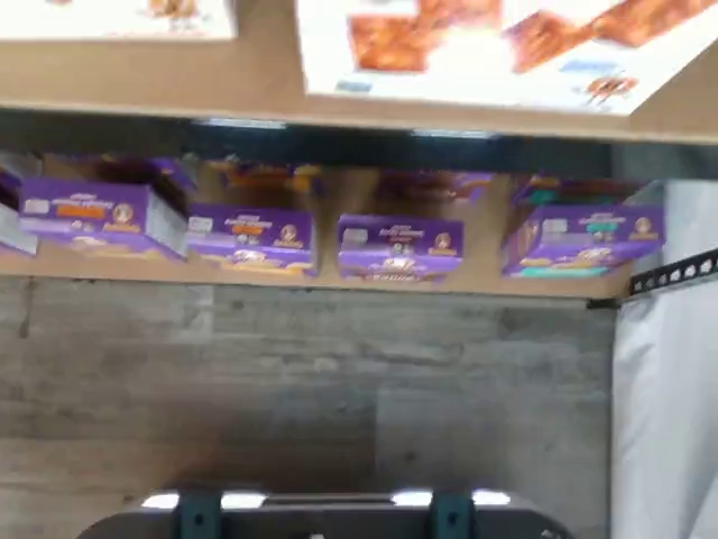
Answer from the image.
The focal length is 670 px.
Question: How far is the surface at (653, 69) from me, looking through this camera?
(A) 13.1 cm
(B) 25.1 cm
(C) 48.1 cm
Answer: B

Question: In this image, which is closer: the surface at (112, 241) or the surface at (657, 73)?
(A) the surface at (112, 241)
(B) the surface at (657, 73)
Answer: B

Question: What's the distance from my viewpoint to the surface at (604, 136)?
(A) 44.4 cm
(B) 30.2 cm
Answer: B

